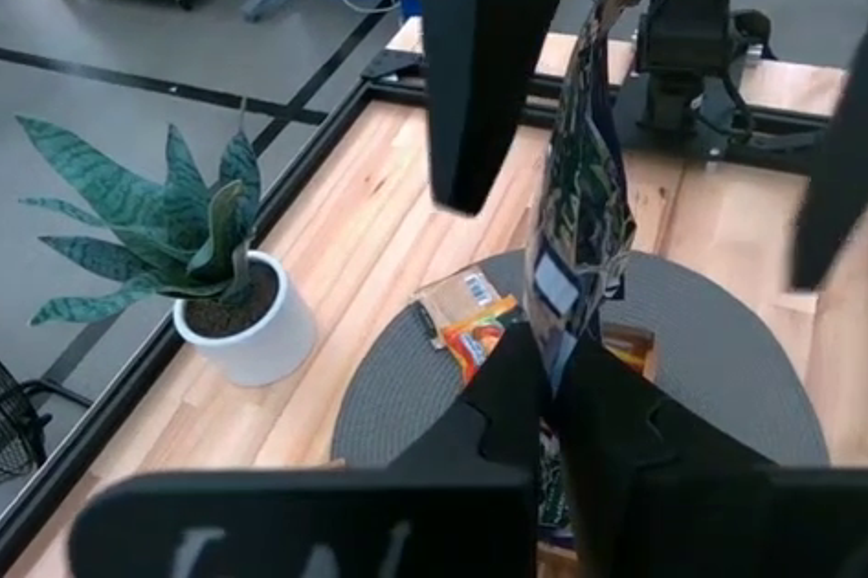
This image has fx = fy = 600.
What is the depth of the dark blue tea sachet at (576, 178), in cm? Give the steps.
True size ≈ 1.5 cm
Edge pixels: (544, 172), (625, 188)
Size in the image = √((625 − 544)² + (188 − 172)²) = 83 px
Depth = focal length × true size / size in the image = 600 × 1.5 / 83 = 10.8 cm
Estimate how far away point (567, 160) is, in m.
0.100
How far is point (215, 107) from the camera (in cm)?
223.3
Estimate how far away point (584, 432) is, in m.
0.077
